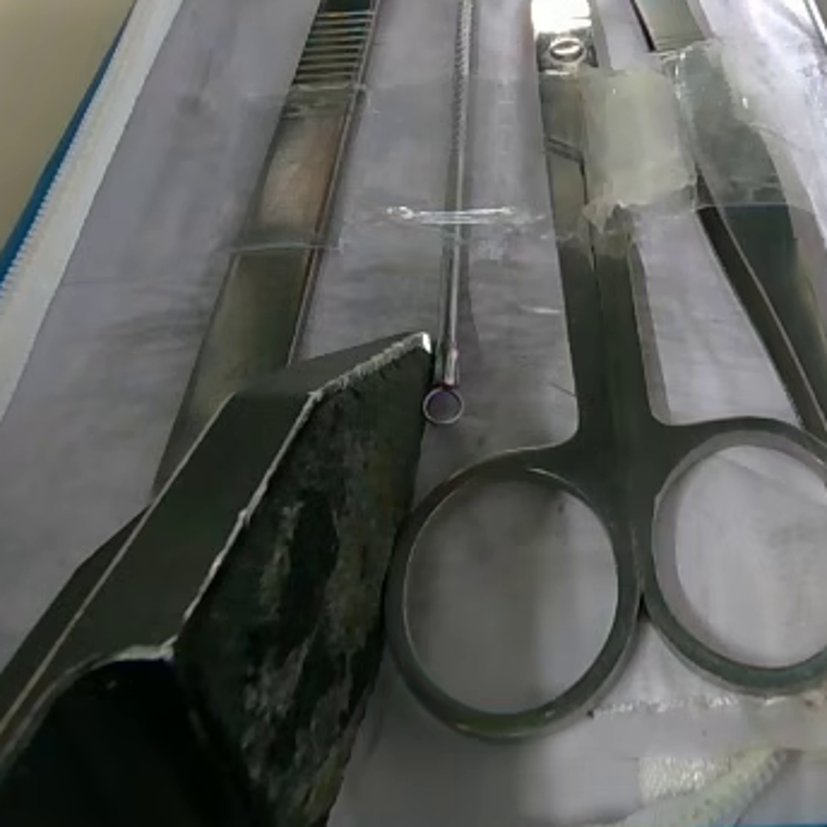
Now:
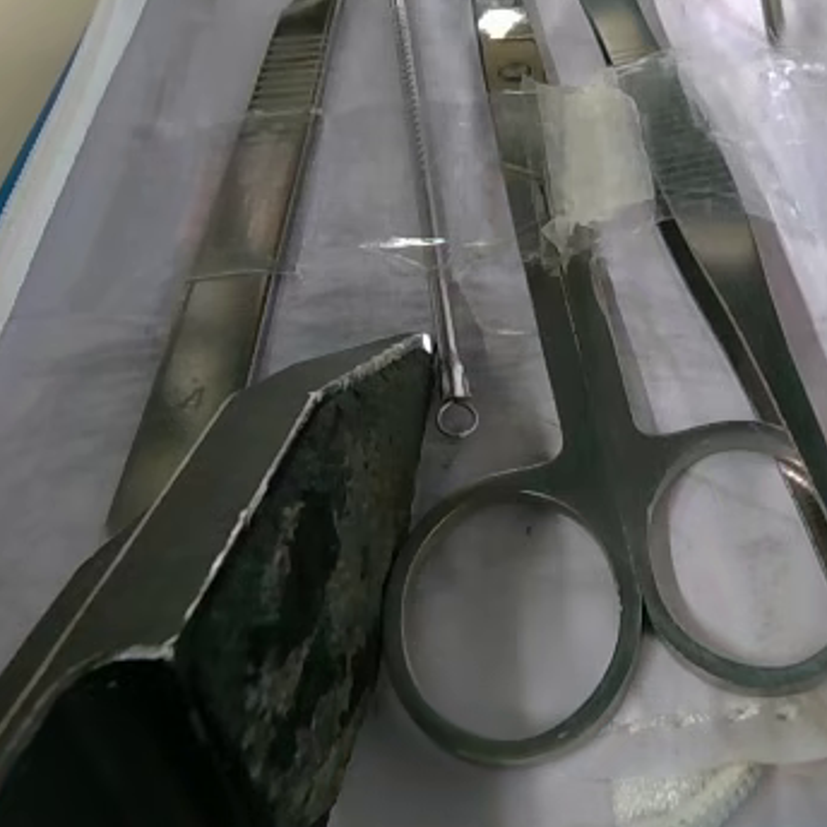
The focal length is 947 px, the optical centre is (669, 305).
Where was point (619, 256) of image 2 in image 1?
[657, 240]
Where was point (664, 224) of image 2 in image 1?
[705, 211]
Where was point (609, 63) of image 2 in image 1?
[652, 48]
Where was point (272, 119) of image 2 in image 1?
[316, 94]
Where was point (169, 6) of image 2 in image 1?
out of view
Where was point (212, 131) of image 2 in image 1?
[258, 104]
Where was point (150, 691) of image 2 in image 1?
on the gripper
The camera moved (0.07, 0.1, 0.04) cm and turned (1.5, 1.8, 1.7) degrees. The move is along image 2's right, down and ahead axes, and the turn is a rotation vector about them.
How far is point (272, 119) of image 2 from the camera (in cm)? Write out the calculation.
In image 1: (316, 94)
Lens distortion: small
With the camera's turn undone = (316, 94) rotated by (-1.5, -1.8, -1.7) degrees = (278, 128)
Parallax in y = 128 - 119 = 9 px, too small to triangulate
Depth by eye ~ 12.3 cm
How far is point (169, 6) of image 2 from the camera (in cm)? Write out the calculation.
In image 1: out of view, so can't triangulate
Depth by eye ~ 14.3 cm
